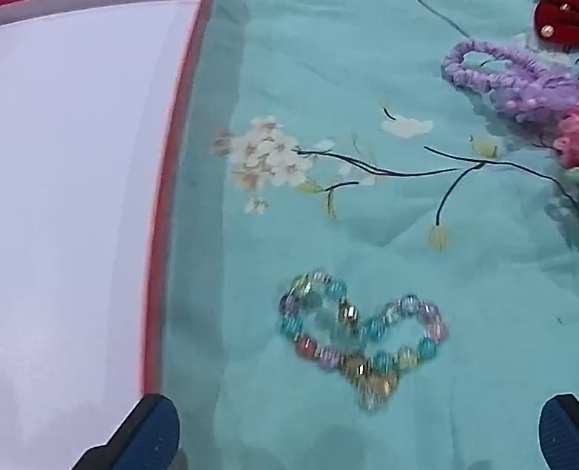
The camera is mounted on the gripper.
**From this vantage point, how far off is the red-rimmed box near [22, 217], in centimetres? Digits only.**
18.5

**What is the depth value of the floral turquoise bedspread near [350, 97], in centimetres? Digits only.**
23.4

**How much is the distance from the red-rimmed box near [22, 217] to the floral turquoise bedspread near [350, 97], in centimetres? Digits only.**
17.4

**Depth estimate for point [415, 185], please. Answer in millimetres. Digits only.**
206

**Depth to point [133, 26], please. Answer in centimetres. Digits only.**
24.9

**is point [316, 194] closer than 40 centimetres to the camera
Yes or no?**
Yes

